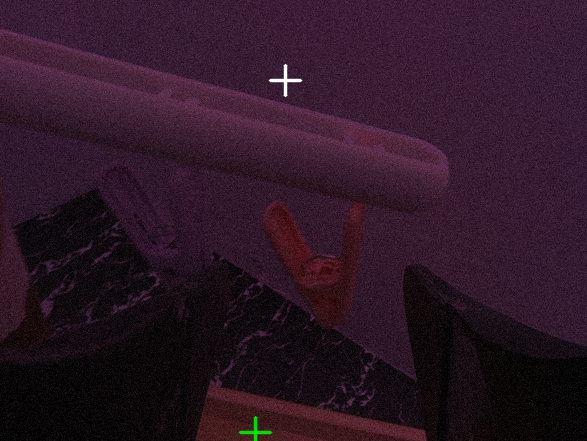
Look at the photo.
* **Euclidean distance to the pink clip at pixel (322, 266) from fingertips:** 0.5 centimeters
